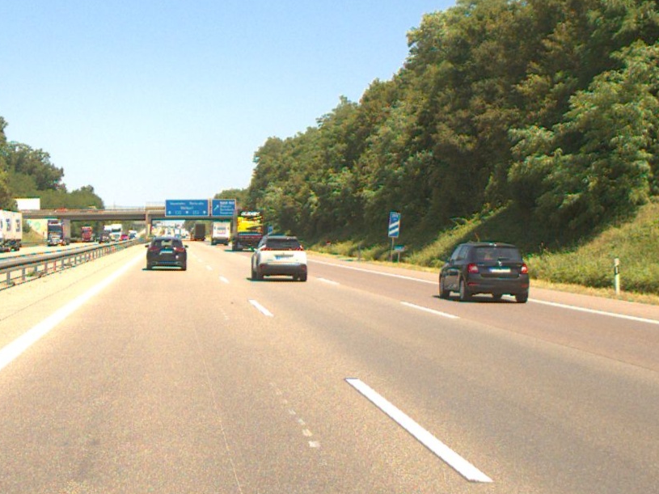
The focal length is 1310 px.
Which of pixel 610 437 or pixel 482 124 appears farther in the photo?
pixel 482 124

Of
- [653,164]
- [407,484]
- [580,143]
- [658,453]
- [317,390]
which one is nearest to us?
[407,484]

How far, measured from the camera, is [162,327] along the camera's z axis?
853 inches

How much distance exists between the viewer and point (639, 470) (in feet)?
30.2

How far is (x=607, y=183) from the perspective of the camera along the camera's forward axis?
55221mm

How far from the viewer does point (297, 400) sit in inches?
489

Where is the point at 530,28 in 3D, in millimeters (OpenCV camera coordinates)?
(10259, -10655, 68142)

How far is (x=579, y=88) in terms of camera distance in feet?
188

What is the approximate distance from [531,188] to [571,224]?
29.8ft

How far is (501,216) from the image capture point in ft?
247

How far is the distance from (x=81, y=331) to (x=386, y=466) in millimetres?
12135

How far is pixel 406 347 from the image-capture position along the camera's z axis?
19.1 meters

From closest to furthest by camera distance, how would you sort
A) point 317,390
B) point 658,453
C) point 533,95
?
1. point 658,453
2. point 317,390
3. point 533,95

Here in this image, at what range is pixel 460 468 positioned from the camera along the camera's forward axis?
9.00 metres

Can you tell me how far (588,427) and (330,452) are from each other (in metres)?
2.64

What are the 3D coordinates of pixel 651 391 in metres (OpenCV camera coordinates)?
(3.27, 1.41, 13.80)

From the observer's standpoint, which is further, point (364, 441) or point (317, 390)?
point (317, 390)

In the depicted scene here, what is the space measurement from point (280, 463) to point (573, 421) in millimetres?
3393

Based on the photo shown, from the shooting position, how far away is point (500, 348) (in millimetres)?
18777

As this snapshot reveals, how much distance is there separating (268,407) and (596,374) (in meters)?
5.11

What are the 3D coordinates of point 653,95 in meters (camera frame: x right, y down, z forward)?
(13.44, -6.02, 56.04)

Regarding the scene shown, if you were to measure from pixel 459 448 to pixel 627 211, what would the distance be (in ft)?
150

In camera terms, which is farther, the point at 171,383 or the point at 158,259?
the point at 158,259
